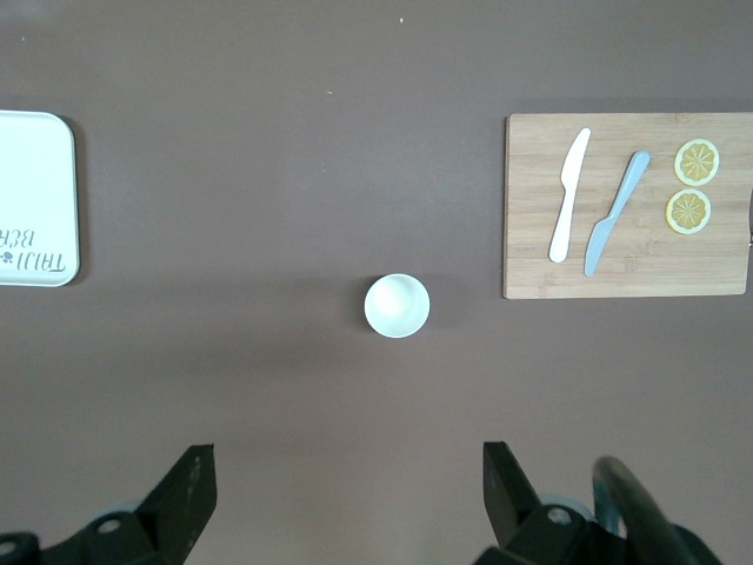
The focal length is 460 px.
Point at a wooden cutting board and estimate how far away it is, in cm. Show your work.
Position in the image: (650, 259)
Endpoints: (628, 114), (628, 296)
Size in the image = 296 - 114 = 182 px
Real size ≈ 23.8 cm
Distance from the camera = focal length × real size / size in the image = 460 × 23.8 / 182 = 60.2 cm
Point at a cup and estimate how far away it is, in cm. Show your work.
Position in the image: (395, 305)
Endpoints: (365, 305), (428, 305)
Size in the image = 428 - 365 = 63 px
Real size ≈ 8.4 cm
Distance from the camera = focal length × real size / size in the image = 460 × 8.4 / 63 = 61.3 cm
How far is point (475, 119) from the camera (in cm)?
59.1
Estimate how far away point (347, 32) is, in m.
0.573
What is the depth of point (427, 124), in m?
0.590
